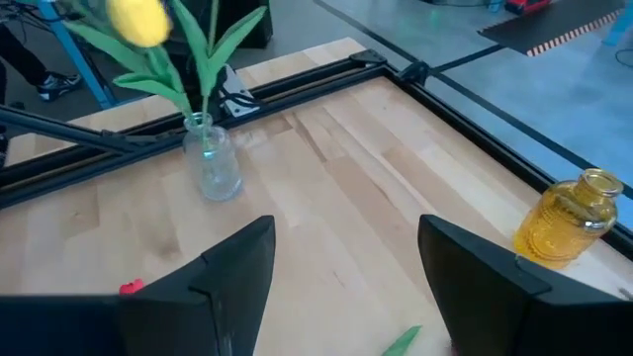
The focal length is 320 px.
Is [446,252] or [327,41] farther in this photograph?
[327,41]

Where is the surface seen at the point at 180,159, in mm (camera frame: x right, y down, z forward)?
(-229, -28, 545)

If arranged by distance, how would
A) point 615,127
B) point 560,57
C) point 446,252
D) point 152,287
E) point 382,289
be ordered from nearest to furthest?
point 152,287, point 446,252, point 382,289, point 615,127, point 560,57

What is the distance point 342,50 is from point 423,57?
191.9cm

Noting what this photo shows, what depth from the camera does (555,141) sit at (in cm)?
172.3

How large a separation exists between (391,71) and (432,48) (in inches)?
84.42

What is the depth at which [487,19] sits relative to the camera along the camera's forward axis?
110.53 inches

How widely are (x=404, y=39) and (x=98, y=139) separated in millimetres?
2628

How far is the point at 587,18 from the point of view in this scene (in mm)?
2670

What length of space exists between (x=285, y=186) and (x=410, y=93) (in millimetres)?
328

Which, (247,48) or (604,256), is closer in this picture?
(604,256)

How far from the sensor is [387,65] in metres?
0.684

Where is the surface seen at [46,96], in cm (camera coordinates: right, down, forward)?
(-184.4, -54.8, 218.1)

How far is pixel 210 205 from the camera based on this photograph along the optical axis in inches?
18.64

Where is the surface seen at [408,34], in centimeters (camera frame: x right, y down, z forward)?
(79.8, -120.5, 270.4)

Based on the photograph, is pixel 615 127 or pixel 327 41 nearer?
pixel 615 127

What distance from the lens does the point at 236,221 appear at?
451 mm

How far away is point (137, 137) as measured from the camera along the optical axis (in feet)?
1.748

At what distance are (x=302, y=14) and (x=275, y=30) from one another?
39.6 cm

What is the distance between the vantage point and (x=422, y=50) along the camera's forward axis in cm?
249.2

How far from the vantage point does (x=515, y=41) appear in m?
2.492

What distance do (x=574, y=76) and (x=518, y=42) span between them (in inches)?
20.81

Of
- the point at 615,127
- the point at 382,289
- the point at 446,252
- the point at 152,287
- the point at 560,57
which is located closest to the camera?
the point at 152,287
